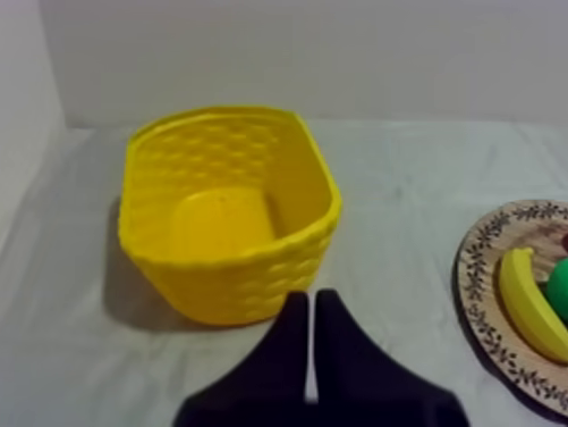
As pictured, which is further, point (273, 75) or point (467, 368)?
point (273, 75)

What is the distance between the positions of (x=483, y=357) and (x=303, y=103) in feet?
1.548

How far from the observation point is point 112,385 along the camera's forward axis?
1.171 feet

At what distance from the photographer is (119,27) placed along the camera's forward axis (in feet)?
1.938

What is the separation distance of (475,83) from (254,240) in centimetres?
46.6

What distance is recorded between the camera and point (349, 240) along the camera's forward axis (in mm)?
497

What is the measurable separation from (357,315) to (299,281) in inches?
3.06

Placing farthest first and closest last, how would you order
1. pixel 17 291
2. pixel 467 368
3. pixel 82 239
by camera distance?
pixel 82 239 → pixel 17 291 → pixel 467 368

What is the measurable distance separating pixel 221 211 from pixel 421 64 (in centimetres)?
39.5

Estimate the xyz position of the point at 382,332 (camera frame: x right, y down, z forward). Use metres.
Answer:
(0.094, 0.114, 0.403)

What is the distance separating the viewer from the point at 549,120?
705 mm

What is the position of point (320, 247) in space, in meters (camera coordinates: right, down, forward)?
(0.030, 0.028, 0.368)

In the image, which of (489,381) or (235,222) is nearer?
(489,381)

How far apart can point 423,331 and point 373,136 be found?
1.152 ft

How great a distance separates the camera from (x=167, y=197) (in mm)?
516

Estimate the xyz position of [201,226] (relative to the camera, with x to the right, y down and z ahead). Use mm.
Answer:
(-97, 15, 511)

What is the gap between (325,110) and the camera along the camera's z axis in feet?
2.286

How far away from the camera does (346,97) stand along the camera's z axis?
2.241ft

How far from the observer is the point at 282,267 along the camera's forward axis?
0.352 meters

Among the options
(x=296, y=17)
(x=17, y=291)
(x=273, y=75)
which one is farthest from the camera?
(x=273, y=75)

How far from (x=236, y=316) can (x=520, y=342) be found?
0.278m

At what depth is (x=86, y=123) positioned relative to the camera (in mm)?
681

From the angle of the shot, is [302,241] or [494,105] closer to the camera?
[302,241]
